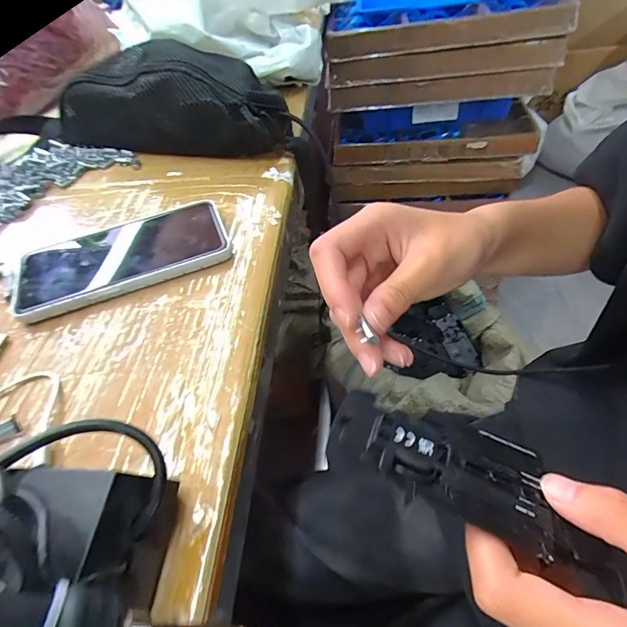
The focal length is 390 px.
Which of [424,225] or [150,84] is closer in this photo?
[424,225]

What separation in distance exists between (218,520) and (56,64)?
634 mm

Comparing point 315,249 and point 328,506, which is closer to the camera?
point 315,249

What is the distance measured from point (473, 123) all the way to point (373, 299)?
908mm

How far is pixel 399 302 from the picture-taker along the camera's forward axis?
0.191 meters

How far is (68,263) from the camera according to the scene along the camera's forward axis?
1.036 feet

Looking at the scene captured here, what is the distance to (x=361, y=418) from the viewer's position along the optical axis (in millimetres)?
177

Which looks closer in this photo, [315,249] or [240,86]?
[315,249]

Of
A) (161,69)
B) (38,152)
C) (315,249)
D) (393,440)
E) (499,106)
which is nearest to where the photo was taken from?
(393,440)

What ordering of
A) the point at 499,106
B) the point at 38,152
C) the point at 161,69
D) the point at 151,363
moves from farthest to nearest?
the point at 499,106 → the point at 38,152 → the point at 161,69 → the point at 151,363

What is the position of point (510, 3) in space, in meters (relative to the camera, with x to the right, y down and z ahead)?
(0.391, -0.615, 0.781)

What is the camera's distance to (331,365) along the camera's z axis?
0.698 m

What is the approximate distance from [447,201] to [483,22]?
371mm

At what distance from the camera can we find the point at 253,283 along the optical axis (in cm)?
30.1

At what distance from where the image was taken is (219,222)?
0.344 meters

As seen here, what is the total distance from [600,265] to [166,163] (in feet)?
1.371

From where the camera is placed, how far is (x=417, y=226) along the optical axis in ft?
0.684

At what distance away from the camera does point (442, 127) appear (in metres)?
0.914

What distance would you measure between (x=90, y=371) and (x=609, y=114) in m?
1.929

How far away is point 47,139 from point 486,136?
0.840 meters

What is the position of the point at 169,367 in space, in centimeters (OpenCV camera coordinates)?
(-9.4, 3.5, 25.8)

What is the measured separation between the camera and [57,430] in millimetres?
175

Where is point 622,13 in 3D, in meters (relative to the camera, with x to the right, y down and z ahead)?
(1.138, -1.104, 1.447)
